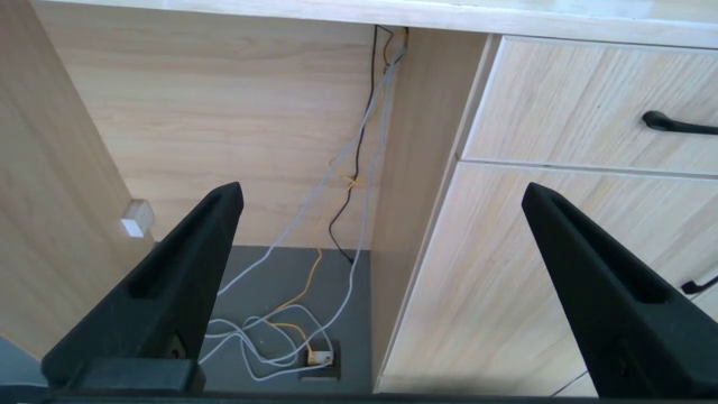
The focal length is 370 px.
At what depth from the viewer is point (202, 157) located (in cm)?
104.9

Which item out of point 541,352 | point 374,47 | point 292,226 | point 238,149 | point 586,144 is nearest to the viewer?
point 586,144

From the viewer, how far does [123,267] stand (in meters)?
1.12

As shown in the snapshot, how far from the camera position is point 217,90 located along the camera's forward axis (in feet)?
2.97

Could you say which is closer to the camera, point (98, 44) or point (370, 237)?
point (98, 44)

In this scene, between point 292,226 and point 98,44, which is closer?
point 98,44

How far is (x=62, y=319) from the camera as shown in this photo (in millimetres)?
917

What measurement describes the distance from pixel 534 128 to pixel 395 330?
48.1 cm

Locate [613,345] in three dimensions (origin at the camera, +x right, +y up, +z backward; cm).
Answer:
(5.9, -3.1, -8.8)

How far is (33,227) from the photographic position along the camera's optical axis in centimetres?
80.9

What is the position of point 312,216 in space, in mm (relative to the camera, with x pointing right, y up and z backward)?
(-146, -16, -1209)

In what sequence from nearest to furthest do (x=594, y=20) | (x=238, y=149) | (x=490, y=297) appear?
(x=594, y=20)
(x=490, y=297)
(x=238, y=149)

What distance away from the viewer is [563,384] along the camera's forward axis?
871mm

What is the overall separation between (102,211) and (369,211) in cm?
74.1

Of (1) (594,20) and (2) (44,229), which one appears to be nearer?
(1) (594,20)

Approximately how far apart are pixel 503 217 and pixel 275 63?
64.0 centimetres

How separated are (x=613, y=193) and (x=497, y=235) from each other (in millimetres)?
131

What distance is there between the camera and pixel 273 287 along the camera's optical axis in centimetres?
121.2

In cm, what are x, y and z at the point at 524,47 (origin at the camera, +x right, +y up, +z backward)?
(13.2, 13.0, -29.9)

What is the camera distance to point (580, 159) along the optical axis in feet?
1.26

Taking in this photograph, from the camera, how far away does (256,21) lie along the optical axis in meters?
0.79

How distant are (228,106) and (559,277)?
94.8 cm

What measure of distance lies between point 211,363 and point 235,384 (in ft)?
0.31
